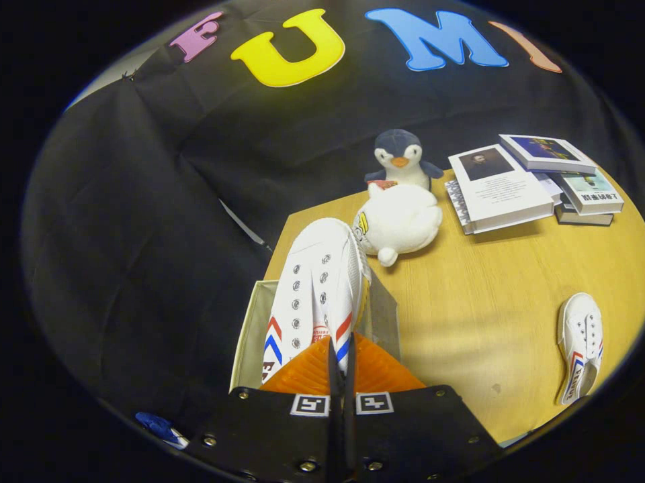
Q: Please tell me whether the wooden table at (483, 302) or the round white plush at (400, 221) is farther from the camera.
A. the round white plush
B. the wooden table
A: A
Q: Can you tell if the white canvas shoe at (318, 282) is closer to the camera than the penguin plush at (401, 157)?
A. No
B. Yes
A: B
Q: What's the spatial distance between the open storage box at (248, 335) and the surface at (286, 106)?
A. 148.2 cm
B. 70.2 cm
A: B
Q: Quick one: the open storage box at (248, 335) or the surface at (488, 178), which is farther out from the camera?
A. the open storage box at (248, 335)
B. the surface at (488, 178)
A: B
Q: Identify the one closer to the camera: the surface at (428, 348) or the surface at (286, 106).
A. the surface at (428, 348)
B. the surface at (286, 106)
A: A
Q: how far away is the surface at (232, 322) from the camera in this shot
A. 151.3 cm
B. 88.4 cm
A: B
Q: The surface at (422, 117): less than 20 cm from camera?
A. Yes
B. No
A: B
